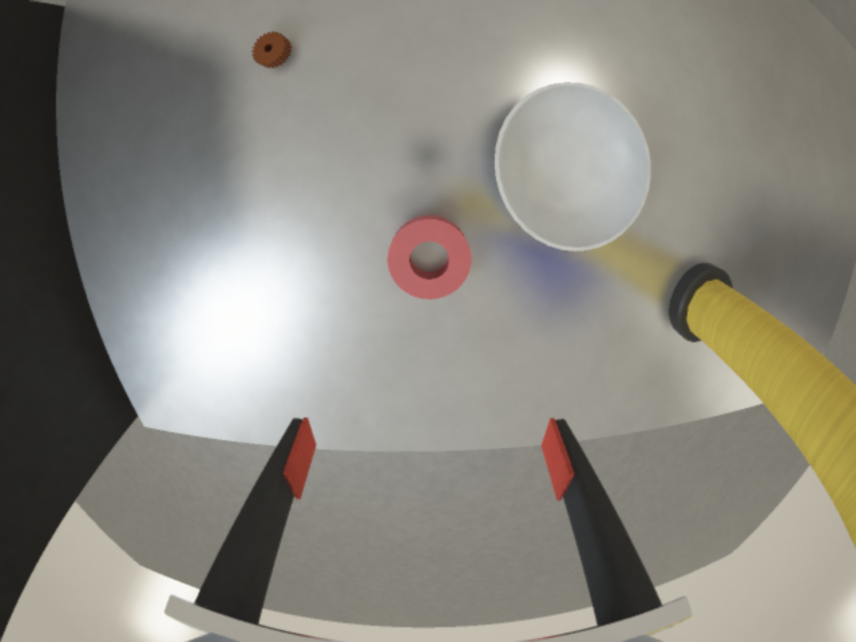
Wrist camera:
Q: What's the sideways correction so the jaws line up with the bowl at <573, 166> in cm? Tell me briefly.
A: Around 11.9 cm to the right.
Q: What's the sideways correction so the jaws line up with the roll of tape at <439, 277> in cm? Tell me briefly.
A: Around 0.8 cm to the right.
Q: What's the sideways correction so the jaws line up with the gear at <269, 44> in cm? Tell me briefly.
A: Around 12.8 cm to the left.
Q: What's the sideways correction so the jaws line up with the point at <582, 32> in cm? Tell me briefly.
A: Around 12.8 cm to the right.
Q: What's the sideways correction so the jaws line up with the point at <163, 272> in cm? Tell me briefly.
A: Around 28.4 cm to the left.
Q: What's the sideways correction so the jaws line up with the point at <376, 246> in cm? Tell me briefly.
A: Around 4.5 cm to the left.
